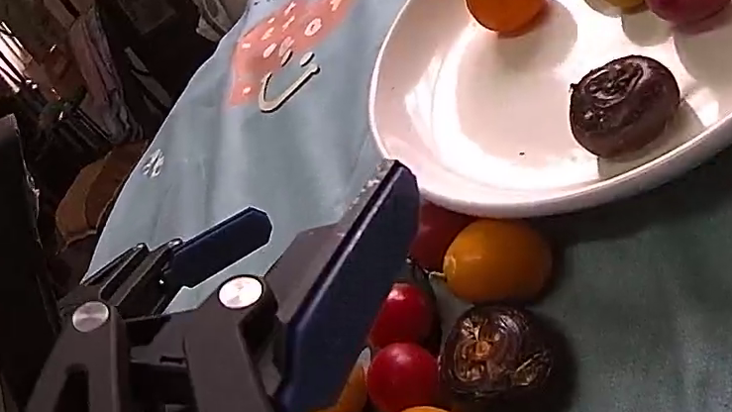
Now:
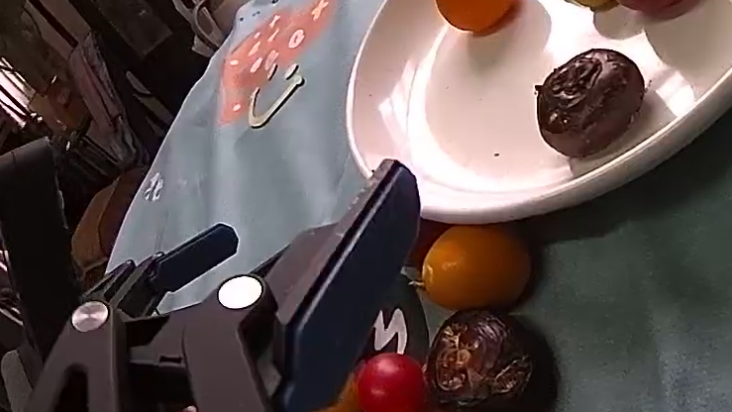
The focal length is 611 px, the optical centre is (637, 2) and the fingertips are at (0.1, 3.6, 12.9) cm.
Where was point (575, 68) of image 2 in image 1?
[616, 71]
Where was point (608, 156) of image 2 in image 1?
[638, 160]
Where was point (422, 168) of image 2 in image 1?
[444, 163]
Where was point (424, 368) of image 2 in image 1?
[439, 359]
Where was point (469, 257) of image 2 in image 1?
[490, 252]
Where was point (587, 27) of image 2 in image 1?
[617, 35]
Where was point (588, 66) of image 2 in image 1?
[629, 70]
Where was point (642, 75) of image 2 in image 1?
[677, 84]
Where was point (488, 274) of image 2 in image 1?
[509, 269]
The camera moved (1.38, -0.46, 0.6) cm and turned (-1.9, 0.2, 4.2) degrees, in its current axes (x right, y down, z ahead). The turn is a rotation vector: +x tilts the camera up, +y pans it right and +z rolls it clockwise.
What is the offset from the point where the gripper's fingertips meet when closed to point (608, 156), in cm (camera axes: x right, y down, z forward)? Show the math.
Match in image 1: (638, 160)
Lens distortion: small
Without the rotation = (638, 160) rotated by (1.9, -0.2, -4.2) degrees = (647, 138)
Shift in x = 647 - 608 = 39 px
Pixels from centre = 647 - 637 = 10 px
Depth = (focal length * move right - pixels from centre * move ahead) / shift = (611 * 1.38 - 10 * 0.6) / 39 = (843.18 - 6) / 39 = 837.18 / 39 = 21.5 cm
Right of the camera: about -1.0 cm
Down from the camera: about 5.6 cm
From the fingertips = (right, down, depth) - fingertips = (-1.0, 5.6, 21.5) - (0.1, 3.6, 12.9) = (-1.1, 2.0, 8.6) cm
Between the fingers? no
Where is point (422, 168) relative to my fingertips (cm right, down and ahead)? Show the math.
Match in image 1: (444, 163)
Lens distortion: too large to triangulate
Depth by eye: about 24.5 cm
Right of the camera: about -9.3 cm
Down from the camera: about 7.2 cm
From the fingertips = (right, down, depth) - fingertips = (-9.3, 7.2, 24.5) - (0.1, 3.6, 12.9) = (-9.4, 3.6, 11.6) cm
Between the fingers? no
